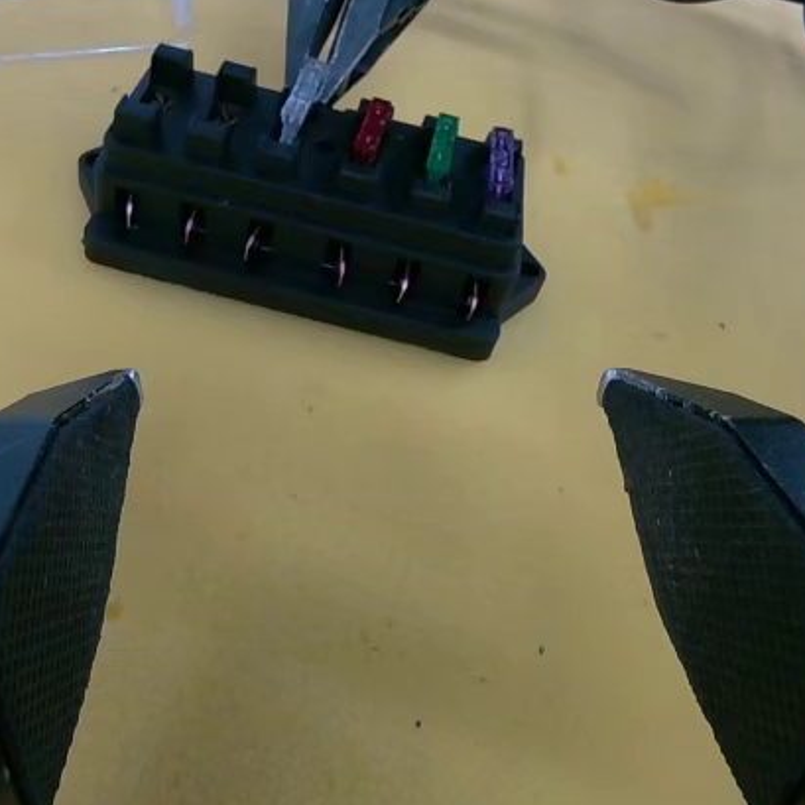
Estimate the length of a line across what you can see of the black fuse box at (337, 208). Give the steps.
True size: about 10.6 cm
Edge pixels: (100, 145), (538, 262)
Size in the image = sqrt((538 - 100)^2 + (262 - 145)^2) = 453 px
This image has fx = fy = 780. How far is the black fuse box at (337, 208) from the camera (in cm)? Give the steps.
Depth = focal length * true size / size in the image = 780 * 10.6 / 453 = 18.3 cm
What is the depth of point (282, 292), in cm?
17.6
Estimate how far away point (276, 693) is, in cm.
12.7
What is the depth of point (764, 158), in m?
0.25
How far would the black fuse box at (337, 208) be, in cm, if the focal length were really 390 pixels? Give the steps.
Depth = focal length * true size / size in the image = 390 * 10.6 / 453 = 9.1 cm
